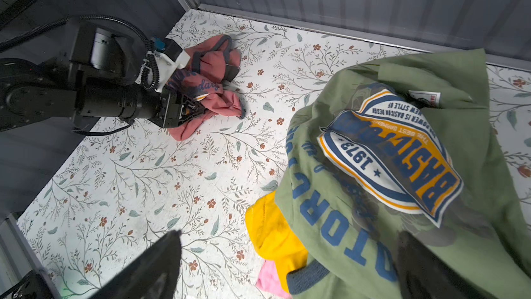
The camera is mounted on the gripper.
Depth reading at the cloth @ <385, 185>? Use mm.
It's about 203 millimetres away.
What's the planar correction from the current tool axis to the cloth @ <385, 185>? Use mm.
It's 94 millimetres to the right and 55 millimetres down in the gripper's frame.
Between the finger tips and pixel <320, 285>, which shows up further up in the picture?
In the picture, the finger tips appear further up.
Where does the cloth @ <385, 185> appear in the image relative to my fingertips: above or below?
The cloth @ <385, 185> appears above the fingertips in the image.
